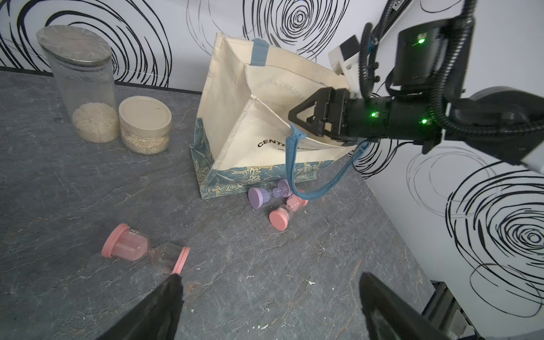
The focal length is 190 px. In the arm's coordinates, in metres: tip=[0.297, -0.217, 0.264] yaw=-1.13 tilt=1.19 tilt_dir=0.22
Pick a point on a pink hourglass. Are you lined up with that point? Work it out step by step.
Pink hourglass: pixel (143, 252)
Spot straight below the gripper: (187, 314)
Gap right in the image ~ -0.079 m
Gap up in the image ~ 0.066 m
Image right, in the arm's axes = (cos(yaw), sin(yaw)) = (cos(-1.13), sin(-1.13)) = (0.427, -0.904)
Image up, in the arm's axes = (-sin(yaw), cos(yaw)) = (0.904, 0.427)
Move = gap right * image right + gap up * image up = -0.079 * (0.427, -0.904) + 0.066 * (0.904, 0.427) = (0.026, 0.100) m
New position = tip + move = (0.297, -0.217) + (0.026, 0.100) = (0.323, -0.117) m
Length of the move = sqrt(0.026**2 + 0.100**2) = 0.103 m
Lined up (within 0.02 m)? 0.103 >= 0.02, so no
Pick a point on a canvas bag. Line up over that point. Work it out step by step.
Canvas bag: pixel (235, 140)
Spot straight below the gripper: (187, 314)
Gap right in the image ~ -0.003 m
Gap up in the image ~ 0.187 m
Image right, in the arm's axes = (cos(yaw), sin(yaw)) = (cos(-1.13), sin(-1.13)) = (0.427, -0.904)
Image up, in the arm's axes = (-sin(yaw), cos(yaw)) = (0.904, 0.427)
Move = gap right * image right + gap up * image up = -0.003 * (0.427, -0.904) + 0.187 * (0.904, 0.427) = (0.168, 0.083) m
New position = tip + move = (0.297, -0.217) + (0.168, 0.083) = (0.465, -0.134) m
Length of the move = sqrt(0.168**2 + 0.083**2) = 0.187 m
Lined up to begin with (within 0.02 m)? 0.187 >= 0.02, so no
